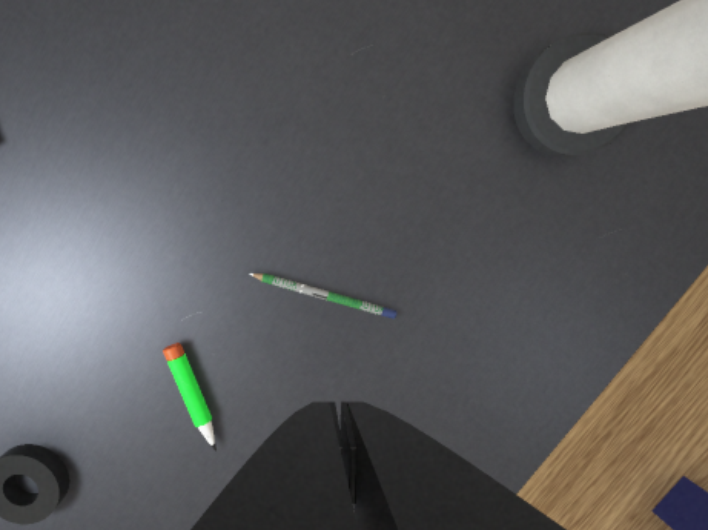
<question>camera to the marker located at (189, 390) distance pls</question>
<answer>15.0 in</answer>
<question>camera to point (45, 421) distance pls</question>
<answer>15.1 in</answer>
<question>camera to point (29, 272) distance pls</question>
<answer>14.4 in</answer>
<question>camera to the pen located at (326, 295) distance pls</question>
<answer>15.4 in</answer>
<question>camera to point (68, 407) distance pls</question>
<answer>15.1 in</answer>
<question>camera to point (149, 354) distance pls</question>
<answer>15.3 in</answer>
<question>Estimate the distance that separates the marker located at (189, 390) and the pen located at (326, 295).</question>
<answer>5.7 in</answer>
